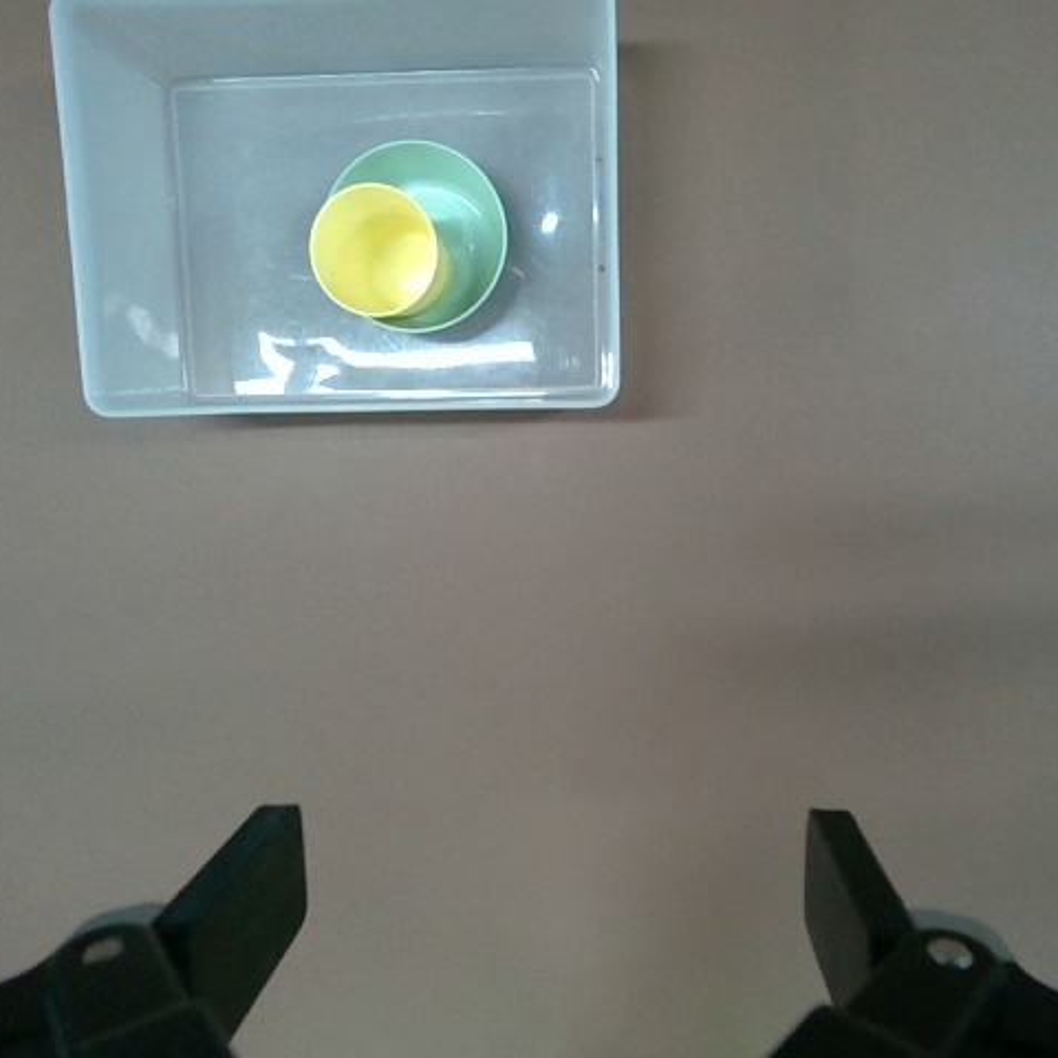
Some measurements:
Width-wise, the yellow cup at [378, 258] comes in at 8 centimeters.
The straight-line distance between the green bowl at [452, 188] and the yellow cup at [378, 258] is 9 centimeters.
